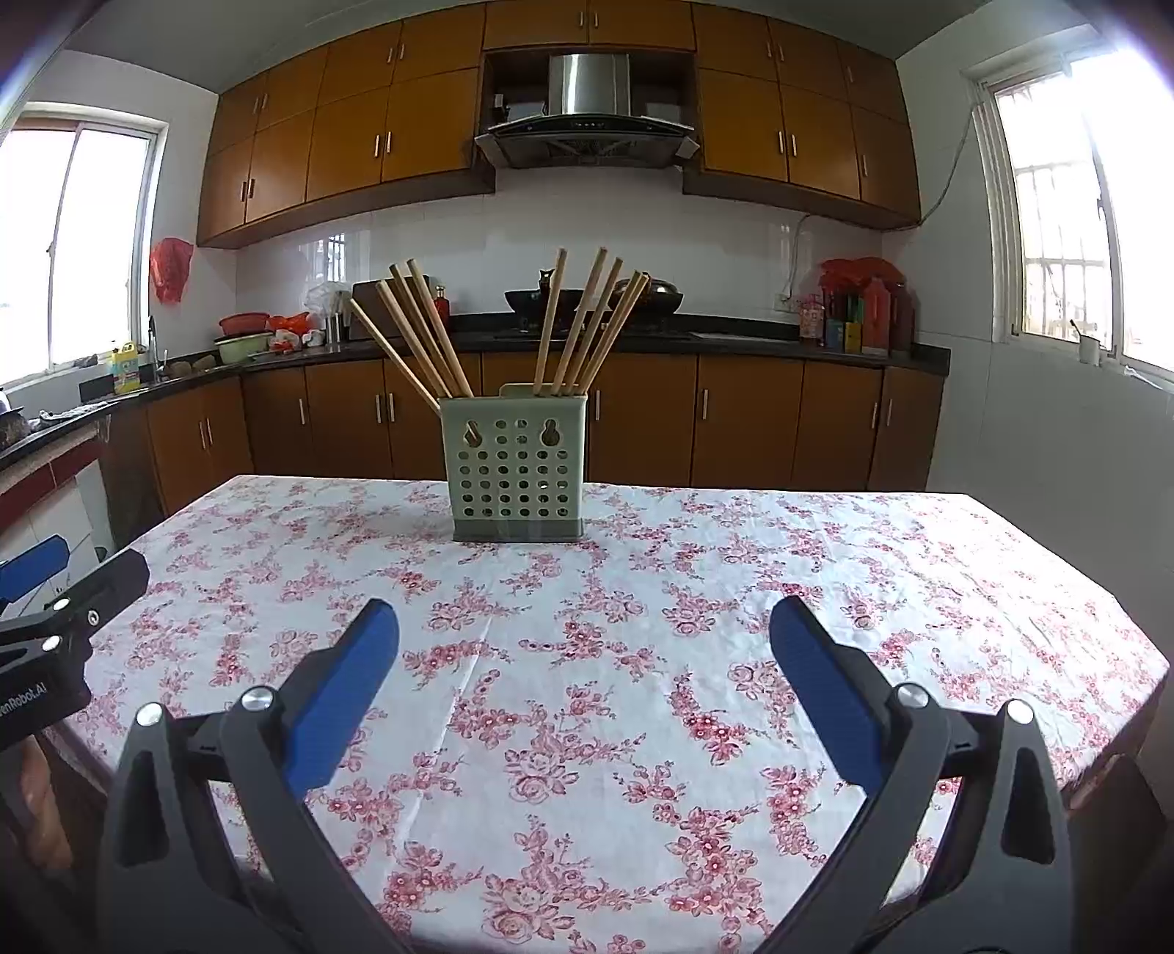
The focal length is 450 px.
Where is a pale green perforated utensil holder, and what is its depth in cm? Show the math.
Pixel: (515, 445)
Endpoints: (445, 463), (582, 463)
Size in the image = 582 - 445 = 137 px
Real size ≈ 12.5 cm
Depth = focal length × real size / size in the image = 450 × 12.5 / 137 = 41.1 cm
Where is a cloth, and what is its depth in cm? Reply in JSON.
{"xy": [585, 759], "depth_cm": 20.2}
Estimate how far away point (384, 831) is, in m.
0.147
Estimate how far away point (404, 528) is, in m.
0.447
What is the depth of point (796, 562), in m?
0.391
